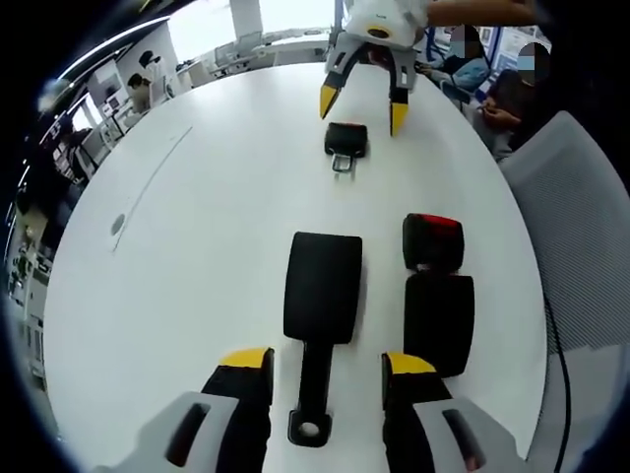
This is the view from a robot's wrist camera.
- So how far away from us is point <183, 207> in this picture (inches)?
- I'd estimate 8.7 inches.
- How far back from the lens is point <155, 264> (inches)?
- Roughly 7.4 inches.
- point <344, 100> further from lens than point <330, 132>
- yep
